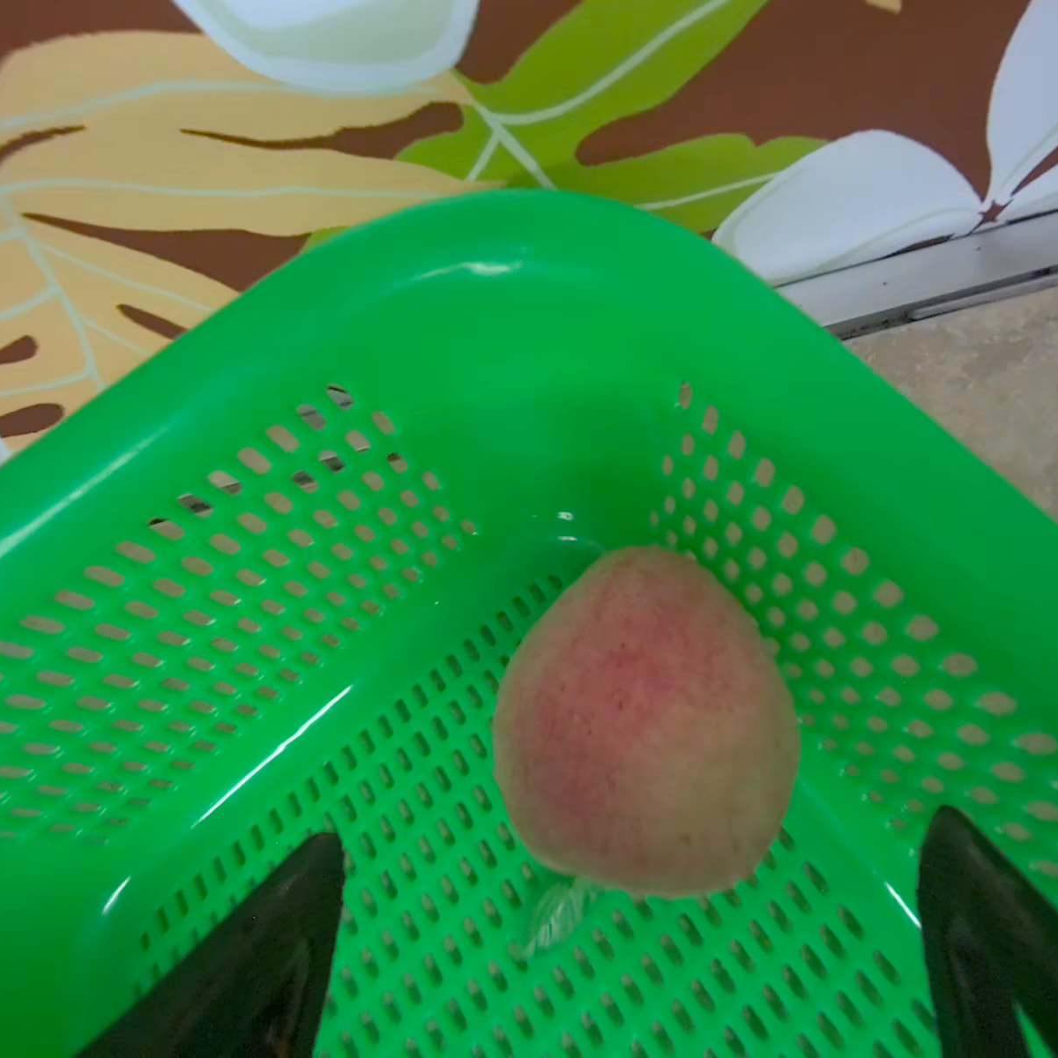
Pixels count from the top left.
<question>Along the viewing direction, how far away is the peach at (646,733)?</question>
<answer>Along the camera's viewing axis, the peach at (646,733) is 11 centimetres out.</answer>
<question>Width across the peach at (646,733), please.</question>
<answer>To fit around the peach at (646,733), the fingers should spread 6 centimetres.</answer>
